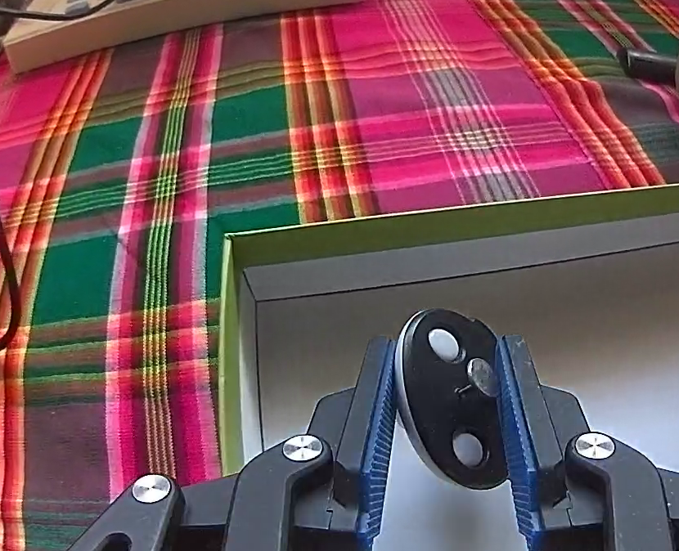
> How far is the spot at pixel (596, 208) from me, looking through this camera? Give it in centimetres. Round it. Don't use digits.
fourteen centimetres
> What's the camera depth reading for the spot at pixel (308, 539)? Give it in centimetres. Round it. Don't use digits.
seven centimetres
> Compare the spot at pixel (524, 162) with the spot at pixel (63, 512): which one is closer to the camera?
the spot at pixel (63, 512)
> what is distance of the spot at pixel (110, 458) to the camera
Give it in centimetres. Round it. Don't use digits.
fourteen centimetres
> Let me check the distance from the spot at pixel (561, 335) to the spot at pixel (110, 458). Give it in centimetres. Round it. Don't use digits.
fifteen centimetres
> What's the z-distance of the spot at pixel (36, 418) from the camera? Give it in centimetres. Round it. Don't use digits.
fifteen centimetres
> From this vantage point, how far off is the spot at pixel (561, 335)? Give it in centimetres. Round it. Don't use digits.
fifteen centimetres
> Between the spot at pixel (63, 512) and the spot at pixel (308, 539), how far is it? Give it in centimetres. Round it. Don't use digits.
eleven centimetres
